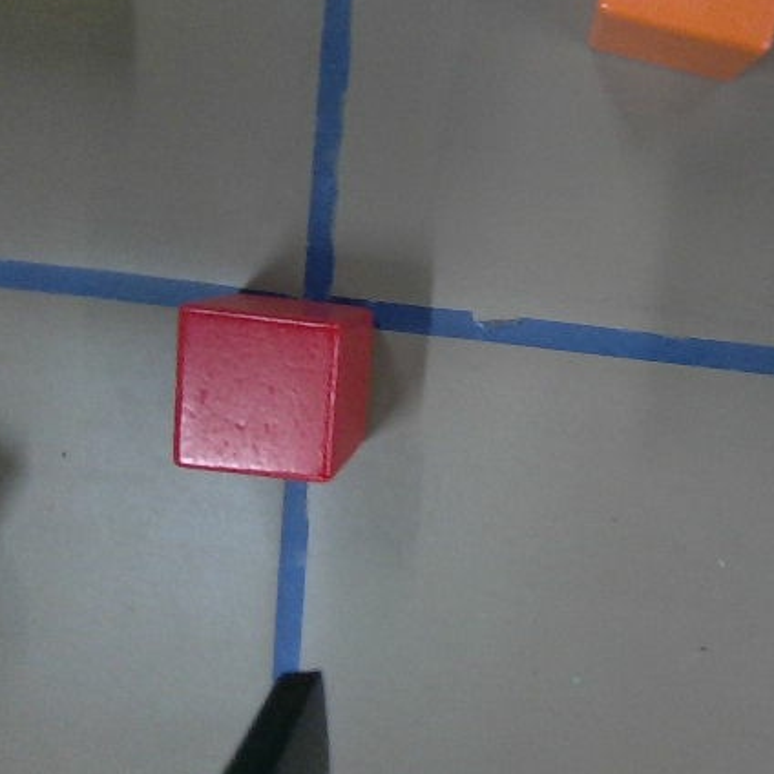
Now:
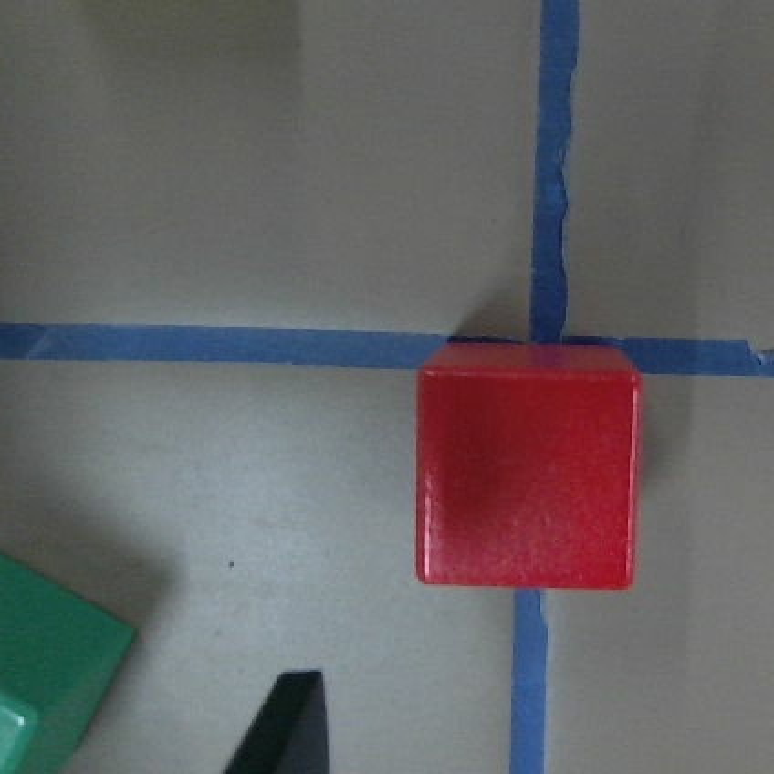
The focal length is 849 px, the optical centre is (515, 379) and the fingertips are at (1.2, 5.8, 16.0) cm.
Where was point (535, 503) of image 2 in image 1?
[260, 413]
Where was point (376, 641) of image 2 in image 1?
[173, 521]
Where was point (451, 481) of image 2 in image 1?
[200, 392]
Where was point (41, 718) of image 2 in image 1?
out of view
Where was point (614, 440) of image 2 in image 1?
[319, 371]
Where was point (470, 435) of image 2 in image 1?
[214, 359]
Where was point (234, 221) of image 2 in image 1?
[76, 184]
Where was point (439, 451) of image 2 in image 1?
[190, 369]
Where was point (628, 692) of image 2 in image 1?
[369, 577]
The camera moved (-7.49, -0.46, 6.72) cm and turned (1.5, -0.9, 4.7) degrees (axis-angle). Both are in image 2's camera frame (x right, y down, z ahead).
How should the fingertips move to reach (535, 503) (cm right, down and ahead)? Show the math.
In image 1: (260, 413)
Lens distortion: small
Without the rotation = (260, 413) rotated by (-1.5, 0.9, -4.7) degrees = (279, 455)
Disparity in x = 279 - 535 = -256 px
Pixels from centre = 279 - 515 = -236 px
Depth = (focal length × move right - pixels from centre × move ahead) / disparity = (849 × (-7.49) - (-236) × 6.72) / (-256) = (-6359.01 - (-1585.92)) / (-256) = -4773.09 / (-256) = 18.6 cm
Right of the camera = (x - centre x) × depth / focal length = (535 - 515) × 18.6 / 849 = 0.4 cm
Down from the camera = (y - centre y) × depth / focal length = (503 - 379) × 18.6 / 849 = 2.7 cm
Offset = (right, down, depth) - fingertips = (0.4, 2.7, 18.6) - (1.2, 5.8, 16.0) = (-0.8, -3.1, 2.6) cm
Between the fingers? no
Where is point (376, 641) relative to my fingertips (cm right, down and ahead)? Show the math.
In image 1: (173, 521)
Lens distortion: small
Without the rotation = (173, 521) rotated by (-1.5, 0.9, -4.7) degrees = (200, 570)
Disparity in x = 200 - 376 = -176 px
Pixels from centre = 200 - 515 = -315 px
Depth = (focal length × move right - pixels from centre × move ahead) / disparity = (849 × (-7.49) - (-315) × 6.72) / (-176) = (-6359.01 - (-2116.8)) / (-176) = -4242.21 / (-176) = 24.1 cm
Right of the camera = (x - centre x) × depth / focal length = (376 - 515) × 24.1 / 849 = -3.9 cm
Down from the camera = (y - centre y) × depth / focal length = (641 - 379) × 24.1 / 849 = 7.4 cm
Offset = (right, down, depth) - fingertips = (-3.9, 7.4, 24.1) - (1.2, 5.8, 16.0) = (-5.1, 1.6, 8.1) cm
Between the fingers? no
